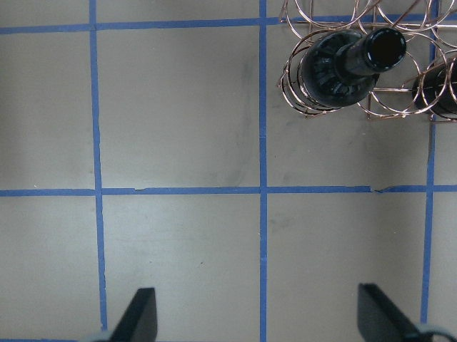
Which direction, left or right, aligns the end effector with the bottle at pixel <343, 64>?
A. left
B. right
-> B. right
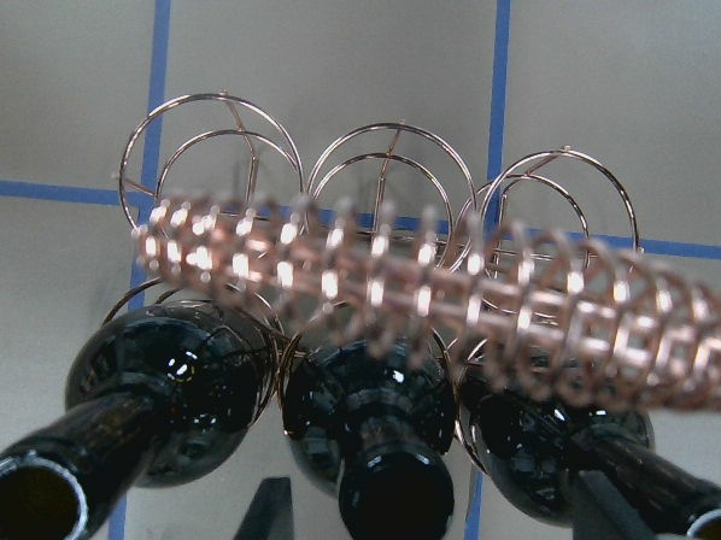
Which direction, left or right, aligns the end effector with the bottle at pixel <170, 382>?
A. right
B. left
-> B. left
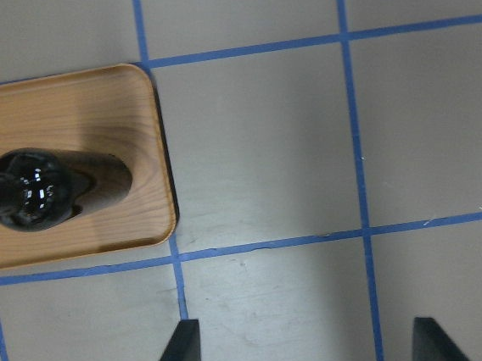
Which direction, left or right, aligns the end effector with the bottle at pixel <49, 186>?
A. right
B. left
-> B. left
